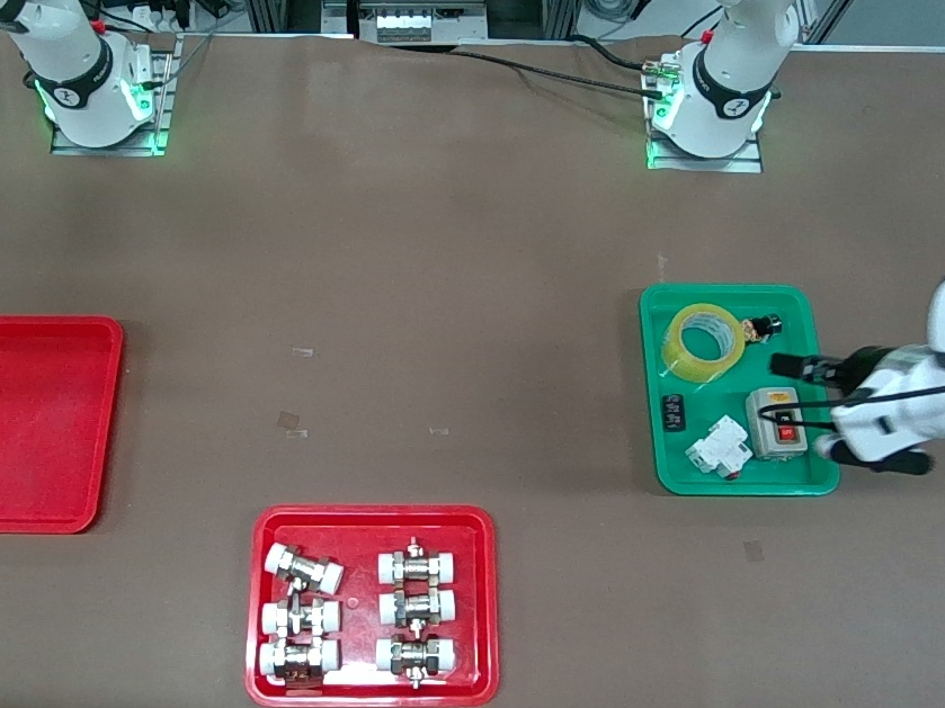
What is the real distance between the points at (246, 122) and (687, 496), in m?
0.957
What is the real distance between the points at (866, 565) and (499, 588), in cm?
52.3
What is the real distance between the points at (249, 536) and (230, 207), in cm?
55.9
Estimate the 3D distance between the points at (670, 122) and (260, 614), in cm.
103.1
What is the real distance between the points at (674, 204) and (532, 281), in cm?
28.2
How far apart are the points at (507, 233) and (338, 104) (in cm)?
38.3
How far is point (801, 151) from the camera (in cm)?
126.3
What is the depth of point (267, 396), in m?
1.123
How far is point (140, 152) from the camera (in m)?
1.272
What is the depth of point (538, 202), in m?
1.235
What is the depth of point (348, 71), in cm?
131.2
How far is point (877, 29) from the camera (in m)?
2.362
